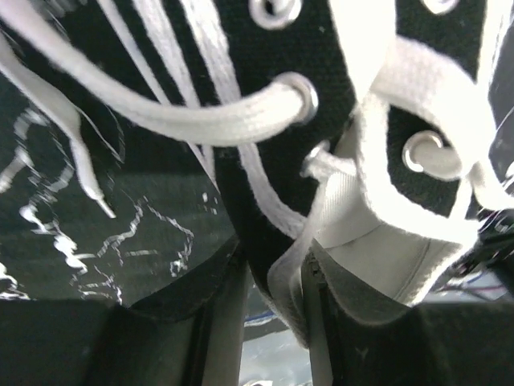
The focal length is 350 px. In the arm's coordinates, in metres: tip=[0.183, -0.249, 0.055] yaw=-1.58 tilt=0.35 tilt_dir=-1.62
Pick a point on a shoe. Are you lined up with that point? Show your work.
Shoe: at (324, 161)
Where the gripper would land: (247, 174)
Gap right in the image ≈ 0.005 m
Gap up in the image ≈ 0.066 m
Image right, in the arm's axes = (cos(yaw), sin(yaw)) = (cos(-1.58), sin(-1.58)) = (-0.009, -1.000)
Image up, in the arm's axes = (-sin(yaw), cos(yaw)) = (1.000, -0.009)
Move = gap right * image right + gap up * image up = 0.005 * (-0.009, -1.000) + 0.066 * (1.000, -0.009) = (0.066, -0.006) m
New position = tip + move = (0.183, -0.249) + (0.066, -0.006) = (0.249, -0.255) m
Distance to move = sqrt(0.066^2 + (-0.006)^2) = 0.066 m
Lined up (within 0.02 m)? 0.066 >= 0.02, so no
